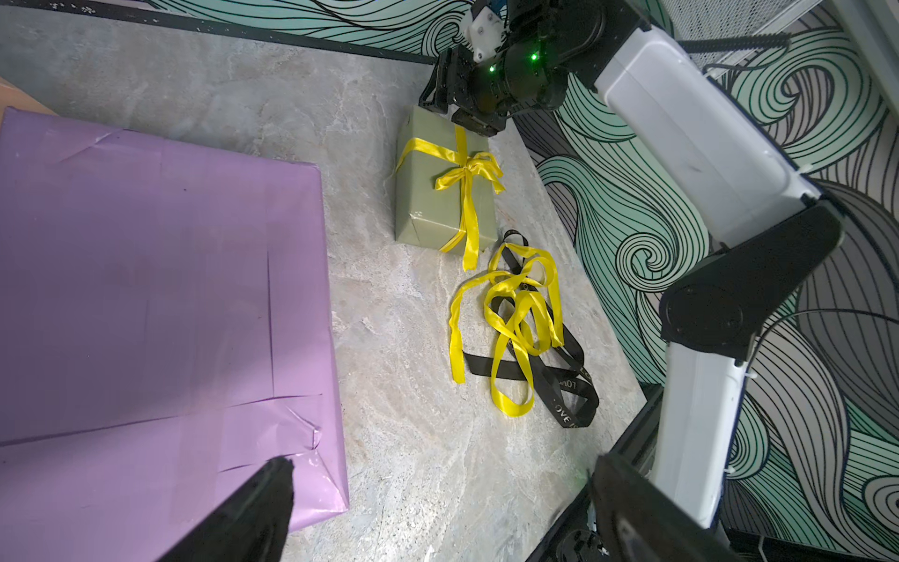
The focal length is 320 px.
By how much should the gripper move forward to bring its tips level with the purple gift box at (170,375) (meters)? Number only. 0.070
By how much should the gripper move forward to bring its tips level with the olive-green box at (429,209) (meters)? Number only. 0.344
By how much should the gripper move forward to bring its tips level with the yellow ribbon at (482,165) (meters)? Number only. 0.427
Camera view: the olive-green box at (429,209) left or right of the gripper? left
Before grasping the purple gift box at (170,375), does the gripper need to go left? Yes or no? Yes
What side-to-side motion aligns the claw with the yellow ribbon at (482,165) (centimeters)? right: 5.8
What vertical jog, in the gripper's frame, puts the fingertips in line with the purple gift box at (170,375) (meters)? down: 0.029
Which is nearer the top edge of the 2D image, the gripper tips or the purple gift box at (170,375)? The purple gift box at (170,375)
